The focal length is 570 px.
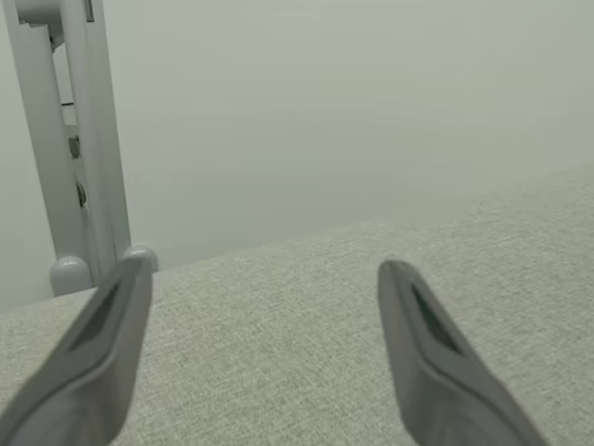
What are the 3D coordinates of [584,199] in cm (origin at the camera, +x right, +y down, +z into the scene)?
(19.0, -1.5, 38.9)

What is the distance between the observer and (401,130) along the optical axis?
723 millimetres

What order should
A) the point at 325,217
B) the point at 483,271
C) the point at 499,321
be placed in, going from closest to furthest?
1. the point at 499,321
2. the point at 483,271
3. the point at 325,217

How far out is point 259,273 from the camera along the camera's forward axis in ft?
0.939

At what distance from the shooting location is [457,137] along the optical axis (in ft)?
2.554

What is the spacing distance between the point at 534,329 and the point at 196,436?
0.145 m

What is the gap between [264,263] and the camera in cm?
30.1

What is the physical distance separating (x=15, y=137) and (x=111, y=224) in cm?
12.7

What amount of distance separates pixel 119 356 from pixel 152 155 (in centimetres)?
50.8

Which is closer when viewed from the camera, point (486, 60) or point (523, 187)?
point (523, 187)

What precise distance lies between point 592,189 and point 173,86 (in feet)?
1.221

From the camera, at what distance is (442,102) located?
2.430 feet

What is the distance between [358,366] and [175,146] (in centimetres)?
41.3

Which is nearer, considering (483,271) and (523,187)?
(483,271)

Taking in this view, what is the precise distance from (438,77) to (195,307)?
56.2 centimetres

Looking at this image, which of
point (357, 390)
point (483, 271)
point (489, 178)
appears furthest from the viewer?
point (489, 178)

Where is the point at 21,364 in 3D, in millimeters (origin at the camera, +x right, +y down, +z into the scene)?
(-110, 57, 216)

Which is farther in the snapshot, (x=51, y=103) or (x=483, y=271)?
(x=51, y=103)

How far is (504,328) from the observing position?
238mm

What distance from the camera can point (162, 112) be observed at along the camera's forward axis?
1.824 ft

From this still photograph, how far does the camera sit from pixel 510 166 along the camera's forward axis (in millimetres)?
856

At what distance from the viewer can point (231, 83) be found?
1.904 feet

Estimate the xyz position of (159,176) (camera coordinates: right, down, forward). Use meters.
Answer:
(-0.142, -0.049, 0.578)
